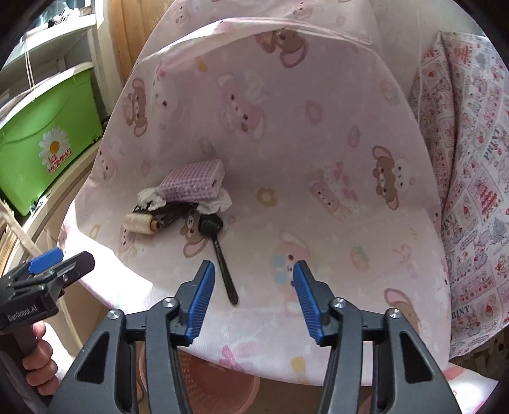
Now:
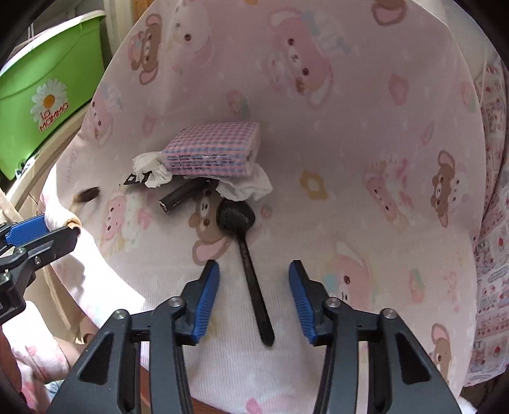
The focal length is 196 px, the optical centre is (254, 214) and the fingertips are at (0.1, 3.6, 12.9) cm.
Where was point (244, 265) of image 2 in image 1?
[217, 255]
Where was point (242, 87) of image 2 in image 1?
[207, 134]
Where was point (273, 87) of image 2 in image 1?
[227, 131]
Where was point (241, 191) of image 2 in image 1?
[212, 207]
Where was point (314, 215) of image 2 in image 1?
[266, 217]
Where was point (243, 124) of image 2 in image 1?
[209, 162]
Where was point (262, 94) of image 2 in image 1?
[221, 137]
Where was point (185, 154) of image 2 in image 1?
[173, 187]
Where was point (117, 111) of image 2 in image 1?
[120, 158]
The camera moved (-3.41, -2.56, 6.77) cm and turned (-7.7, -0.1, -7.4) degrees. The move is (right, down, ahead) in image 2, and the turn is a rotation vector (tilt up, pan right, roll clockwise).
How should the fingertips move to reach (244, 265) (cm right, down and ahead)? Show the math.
Match in image 1: (217, 255)
Lens distortion: small
Without the rotation = (217, 255) rotated by (7.7, 0.1, 7.4) degrees = (215, 223)
Shift in y = 223 - 265 = -42 px
Pixels from centre = 223 - 214 = 9 px
Depth = (focal length * move down - pixels from centre * move ahead) / shift = (196 * (-2.56) - 9 * 6.77) / (-42) = (-501.76 - 60.93) / (-42) = -562.69 / (-42) = 13.4 cm
Right of the camera = (x - centre x) * depth / focal length = (244 - 254) * 13.4 / 196 = -0.7 cm
Down from the camera = (y - centre y) * depth / focal length = (265 - 214) * 13.4 / 196 = 3.5 cm
From the fingertips = (right, down, depth) - fingertips = (-0.7, 3.5, 13.4) - (0.1, 3.6, 12.9) = (-0.8, -0.1, 0.5) cm
Between the fingers? yes
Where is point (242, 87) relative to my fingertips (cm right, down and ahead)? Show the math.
Match in image 1: (207, 134)
Lens distortion: too large to triangulate
Estimated depth ≈ 15.4 cm
Right of the camera ≈ -1.1 cm
Down from the camera ≈ -11.8 cm
From the fingertips = (right, down, depth) - fingertips = (-1.1, -11.8, 15.4) - (0.1, 3.6, 12.9) = (-1.2, -15.4, 2.5) cm
Between the fingers? no
